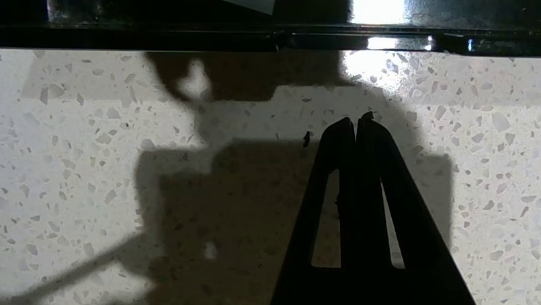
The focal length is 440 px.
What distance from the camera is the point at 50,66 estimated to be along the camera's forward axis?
0.524ft

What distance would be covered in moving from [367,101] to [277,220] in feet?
0.182

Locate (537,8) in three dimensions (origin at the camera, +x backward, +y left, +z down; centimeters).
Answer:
(-13.8, -9.1, -4.9)

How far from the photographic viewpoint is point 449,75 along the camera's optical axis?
0.147 metres

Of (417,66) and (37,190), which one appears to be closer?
(417,66)

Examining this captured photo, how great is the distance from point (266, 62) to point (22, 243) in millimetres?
116

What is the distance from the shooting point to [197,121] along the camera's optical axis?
0.159m

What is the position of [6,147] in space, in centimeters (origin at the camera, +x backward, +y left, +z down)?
(-16.7, 9.5, -0.2)

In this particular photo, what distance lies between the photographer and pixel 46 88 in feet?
0.529

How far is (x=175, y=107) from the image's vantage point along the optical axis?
159 mm

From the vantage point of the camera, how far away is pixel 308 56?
15.1 centimetres

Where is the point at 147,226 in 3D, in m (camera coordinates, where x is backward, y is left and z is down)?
(-0.169, 0.046, 0.028)

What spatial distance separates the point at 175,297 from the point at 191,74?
0.087 meters

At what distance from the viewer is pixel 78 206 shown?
0.170m

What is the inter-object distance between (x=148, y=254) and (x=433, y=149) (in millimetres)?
115

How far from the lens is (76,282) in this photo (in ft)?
0.578

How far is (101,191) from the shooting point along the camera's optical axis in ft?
0.550

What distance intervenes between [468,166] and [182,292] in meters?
0.120

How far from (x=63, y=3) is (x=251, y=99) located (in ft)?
0.220

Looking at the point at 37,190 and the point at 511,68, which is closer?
the point at 511,68
